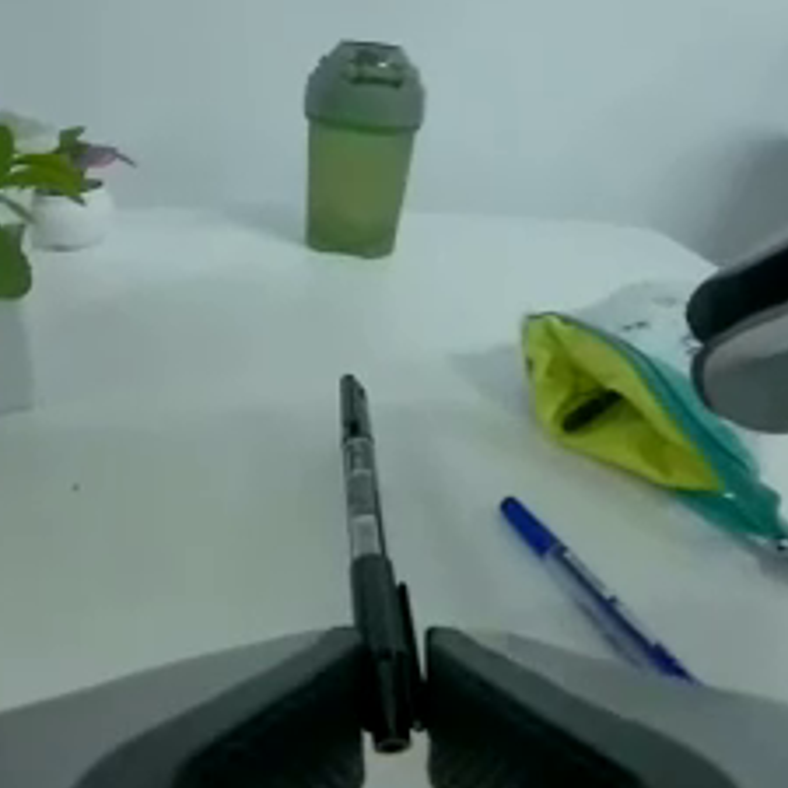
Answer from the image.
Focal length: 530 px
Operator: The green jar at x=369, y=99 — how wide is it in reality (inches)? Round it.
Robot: About 3 in across.
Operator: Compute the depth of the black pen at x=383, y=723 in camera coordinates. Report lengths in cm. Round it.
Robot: It's 10 cm away.
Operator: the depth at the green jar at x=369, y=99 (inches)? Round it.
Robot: About 13 in.
